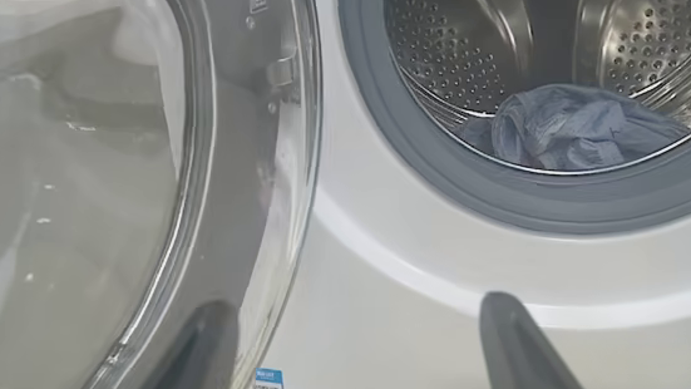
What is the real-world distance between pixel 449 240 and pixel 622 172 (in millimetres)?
146

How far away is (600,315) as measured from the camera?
46.3 cm

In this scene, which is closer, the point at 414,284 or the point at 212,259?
the point at 212,259

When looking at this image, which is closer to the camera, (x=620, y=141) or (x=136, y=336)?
(x=136, y=336)

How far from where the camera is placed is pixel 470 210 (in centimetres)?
44.6

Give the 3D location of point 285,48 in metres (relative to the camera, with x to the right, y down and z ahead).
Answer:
(-0.025, -0.060, 0.254)

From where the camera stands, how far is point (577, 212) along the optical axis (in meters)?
0.43

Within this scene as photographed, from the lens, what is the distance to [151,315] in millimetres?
309

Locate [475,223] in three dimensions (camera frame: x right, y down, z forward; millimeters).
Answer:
(96, 22, 451)

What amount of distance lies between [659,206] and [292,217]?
0.28 meters

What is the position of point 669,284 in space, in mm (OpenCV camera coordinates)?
(241, 67, 446)

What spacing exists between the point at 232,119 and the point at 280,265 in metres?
0.07

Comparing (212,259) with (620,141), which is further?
(620,141)

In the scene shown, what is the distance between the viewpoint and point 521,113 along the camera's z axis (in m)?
0.56

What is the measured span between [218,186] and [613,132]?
35.7 cm

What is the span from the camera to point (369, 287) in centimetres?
47.8

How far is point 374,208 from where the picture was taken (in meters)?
0.46

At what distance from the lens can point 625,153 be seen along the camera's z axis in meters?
0.51

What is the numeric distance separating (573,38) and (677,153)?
251 mm

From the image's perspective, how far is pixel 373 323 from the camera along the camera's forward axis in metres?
0.50

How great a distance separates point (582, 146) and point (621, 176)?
0.07 meters
